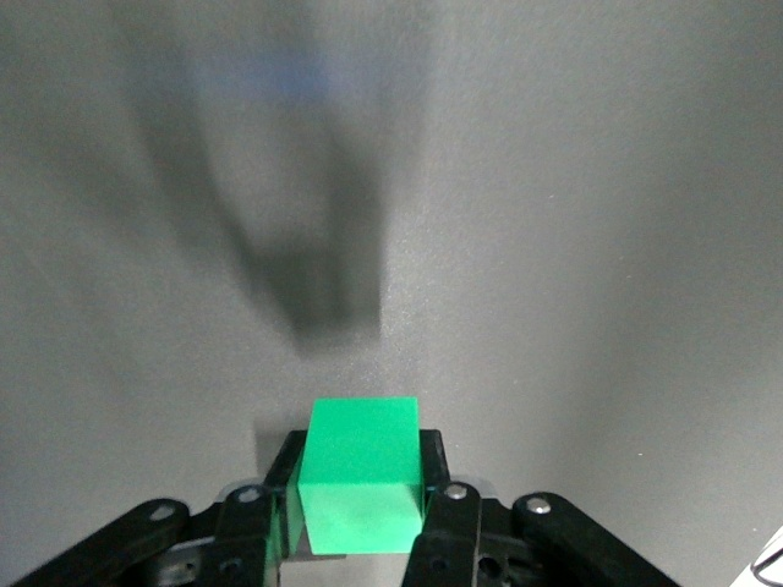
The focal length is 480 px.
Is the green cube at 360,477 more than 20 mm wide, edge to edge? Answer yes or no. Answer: Yes
